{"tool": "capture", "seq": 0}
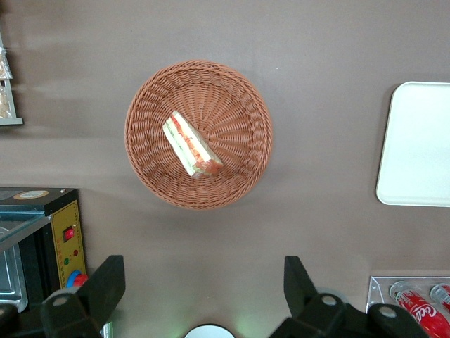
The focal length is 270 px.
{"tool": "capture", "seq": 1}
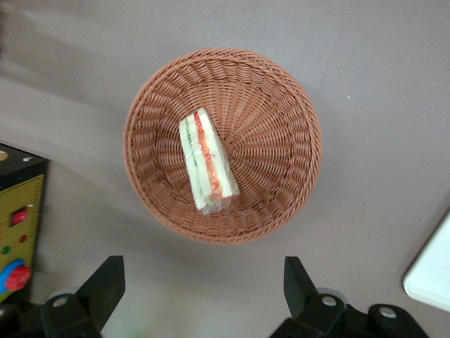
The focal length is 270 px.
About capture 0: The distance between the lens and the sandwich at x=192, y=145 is 500 millimetres.
